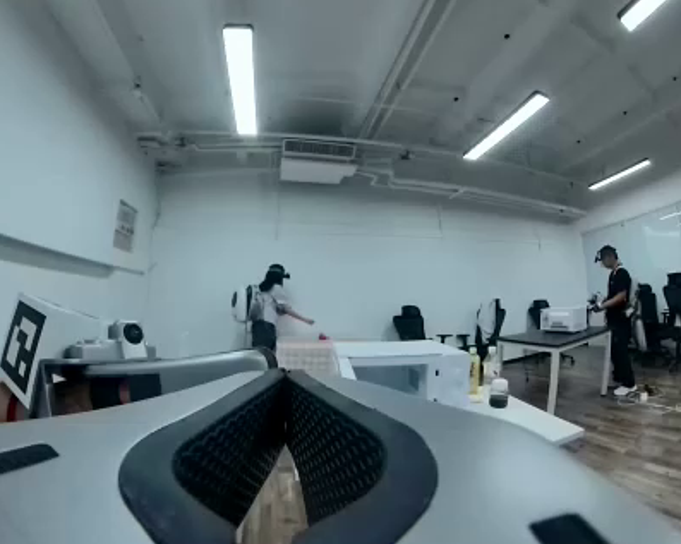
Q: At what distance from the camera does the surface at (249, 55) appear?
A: 1.28 m, roughly.
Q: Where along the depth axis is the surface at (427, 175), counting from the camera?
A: The camera is 3.82 m from the surface at (427, 175).
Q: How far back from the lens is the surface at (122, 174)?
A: Roughly 2.00 m.
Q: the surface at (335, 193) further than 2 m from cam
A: yes
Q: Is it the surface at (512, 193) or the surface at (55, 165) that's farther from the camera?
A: It's the surface at (512, 193).
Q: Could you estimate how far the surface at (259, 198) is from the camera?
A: About 3.31 m.
